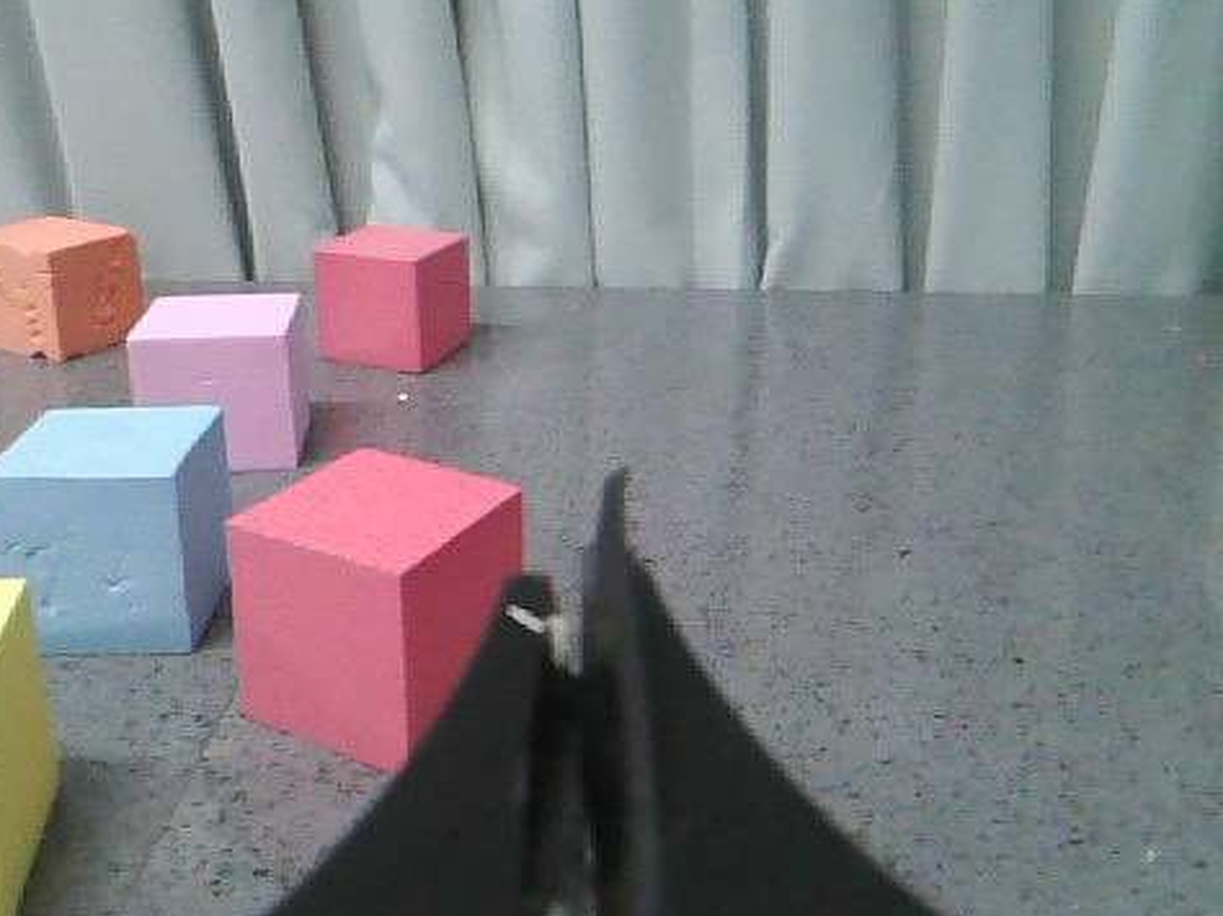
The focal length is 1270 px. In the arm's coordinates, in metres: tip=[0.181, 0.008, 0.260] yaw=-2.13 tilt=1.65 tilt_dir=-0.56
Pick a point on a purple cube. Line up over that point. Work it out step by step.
Purple cube: pixel (233, 349)
Spot straight below the gripper: (586, 667)
Offset right in the image: about -0.141 m
Offset up in the image: about 0.386 m
Image right, in the arm's axes = (cos(yaw), sin(yaw)) = (cos(-2.13), sin(-2.13)) = (-0.531, -0.848)
Image up, in the arm's axes = (-sin(yaw), cos(yaw)) = (0.848, -0.531)
Move = offset right * image right + offset up * image up = -0.141 * (-0.531, -0.848) + 0.386 * (0.848, -0.531) = (0.402, -0.085) m
Goal = tip + move = (0.181, 0.008) + (0.402, -0.085) = (0.583, -0.077) m
Distance to move = sqrt(0.402^2 + (-0.085)^2) = 0.411 m
Lined up already (within 0.02 m)? 0.411 >= 0.02, so no
